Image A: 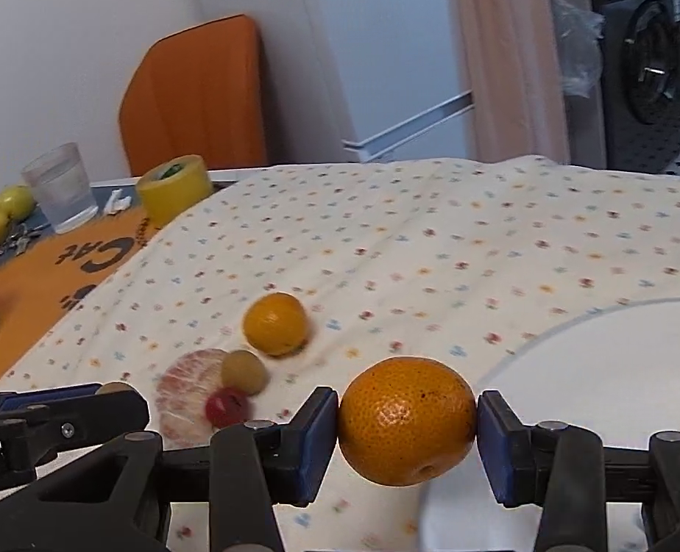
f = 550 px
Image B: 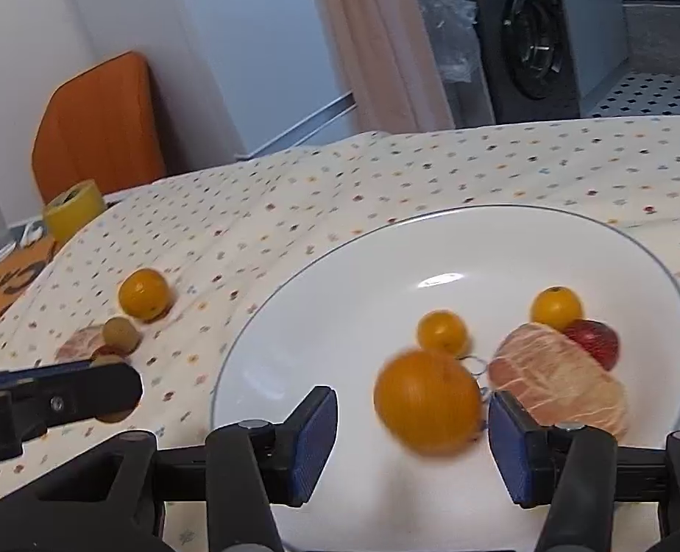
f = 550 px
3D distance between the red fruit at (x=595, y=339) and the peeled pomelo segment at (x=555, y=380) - 2.9 centimetres
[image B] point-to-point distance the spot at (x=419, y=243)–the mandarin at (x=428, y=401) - 13.8 centimetres
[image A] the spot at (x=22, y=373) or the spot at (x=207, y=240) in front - The spot at (x=22, y=373)
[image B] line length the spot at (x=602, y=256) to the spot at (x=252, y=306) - 21.6 centimetres
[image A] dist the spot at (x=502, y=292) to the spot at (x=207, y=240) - 28.6 centimetres
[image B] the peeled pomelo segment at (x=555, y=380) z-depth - 19.3 centimetres
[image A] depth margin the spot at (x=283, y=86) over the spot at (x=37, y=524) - 104.7 centimetres
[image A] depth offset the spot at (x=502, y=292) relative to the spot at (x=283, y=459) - 21.3 centimetres
